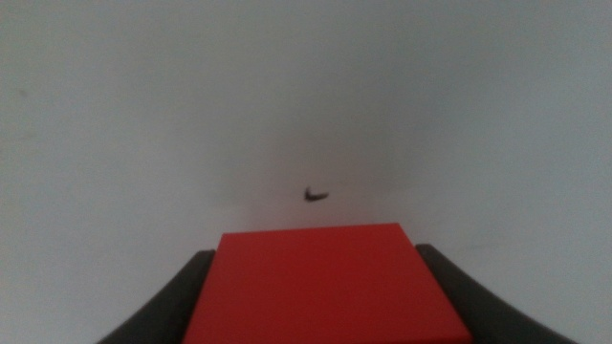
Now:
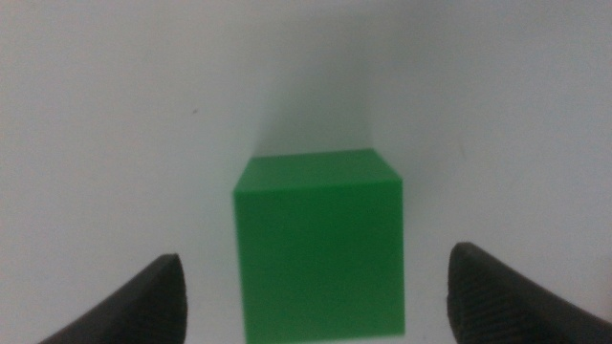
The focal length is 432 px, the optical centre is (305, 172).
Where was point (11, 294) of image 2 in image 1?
out of view
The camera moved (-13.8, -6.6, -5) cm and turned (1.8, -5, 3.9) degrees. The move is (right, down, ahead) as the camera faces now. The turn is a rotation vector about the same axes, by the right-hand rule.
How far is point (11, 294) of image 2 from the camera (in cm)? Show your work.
Match in image 1: out of view, so can't triangulate
Depth ≈ 16.8 cm
